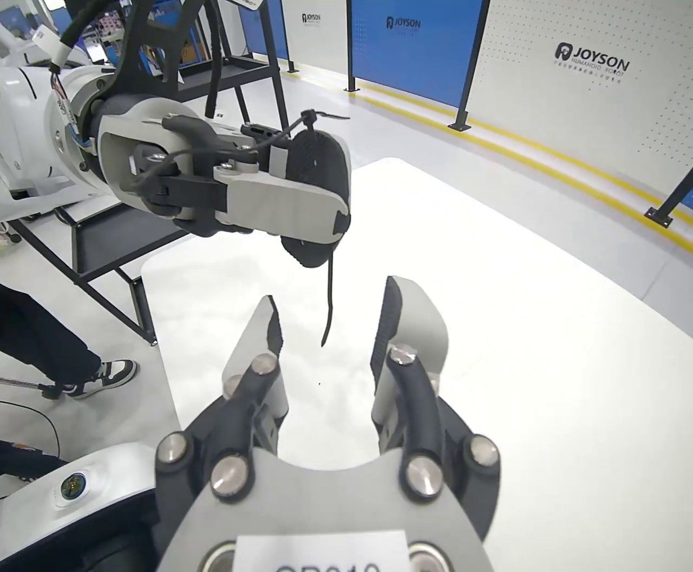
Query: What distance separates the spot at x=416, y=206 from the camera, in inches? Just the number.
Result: 18.9
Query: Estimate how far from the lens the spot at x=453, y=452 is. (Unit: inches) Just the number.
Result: 2.7
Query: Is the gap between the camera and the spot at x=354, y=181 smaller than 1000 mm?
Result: yes
